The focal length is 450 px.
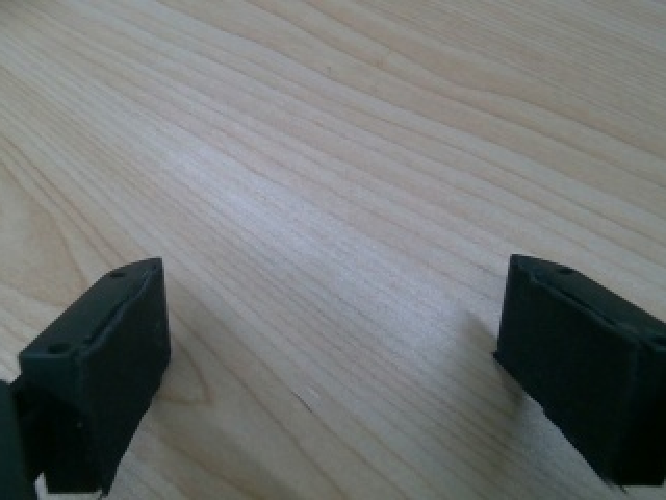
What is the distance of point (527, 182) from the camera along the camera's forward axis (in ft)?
0.434

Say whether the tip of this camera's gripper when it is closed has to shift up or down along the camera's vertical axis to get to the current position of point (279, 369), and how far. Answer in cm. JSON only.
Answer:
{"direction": "down", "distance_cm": 2.0}

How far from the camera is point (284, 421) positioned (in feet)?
0.314

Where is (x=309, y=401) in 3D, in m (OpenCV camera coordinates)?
(-0.005, 0.033, 0.098)

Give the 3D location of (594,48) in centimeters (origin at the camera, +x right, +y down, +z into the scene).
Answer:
(9.0, -7.0, 16.3)

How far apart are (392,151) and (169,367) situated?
0.085 metres

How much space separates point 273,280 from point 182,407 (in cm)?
3.6

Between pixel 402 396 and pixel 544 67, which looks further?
pixel 544 67

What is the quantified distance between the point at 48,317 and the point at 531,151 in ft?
0.454

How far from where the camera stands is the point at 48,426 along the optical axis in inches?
2.24

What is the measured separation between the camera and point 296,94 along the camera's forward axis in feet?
0.471

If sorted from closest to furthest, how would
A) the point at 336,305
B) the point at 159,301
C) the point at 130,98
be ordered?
the point at 159,301 → the point at 336,305 → the point at 130,98

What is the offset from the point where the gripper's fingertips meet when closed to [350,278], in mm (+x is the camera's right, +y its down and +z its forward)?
(5, 1, 1)

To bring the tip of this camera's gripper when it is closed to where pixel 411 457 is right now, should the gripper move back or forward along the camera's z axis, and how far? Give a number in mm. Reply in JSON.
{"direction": "back", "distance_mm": 18}

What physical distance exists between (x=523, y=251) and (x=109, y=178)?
4.49 inches

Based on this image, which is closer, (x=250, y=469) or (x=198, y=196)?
(x=250, y=469)

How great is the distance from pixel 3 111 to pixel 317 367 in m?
0.124

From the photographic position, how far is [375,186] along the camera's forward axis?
128 millimetres

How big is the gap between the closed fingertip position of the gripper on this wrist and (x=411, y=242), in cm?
2.3

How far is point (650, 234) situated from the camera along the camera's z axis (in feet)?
0.415

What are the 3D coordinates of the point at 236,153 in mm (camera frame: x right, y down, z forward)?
(-28, -28, 130)

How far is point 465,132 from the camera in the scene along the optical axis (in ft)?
0.461

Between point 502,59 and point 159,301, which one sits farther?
point 502,59

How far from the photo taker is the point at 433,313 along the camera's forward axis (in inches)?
4.36

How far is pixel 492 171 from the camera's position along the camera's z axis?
0.134 metres

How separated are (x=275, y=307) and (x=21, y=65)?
0.123m

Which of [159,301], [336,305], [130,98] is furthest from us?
[130,98]
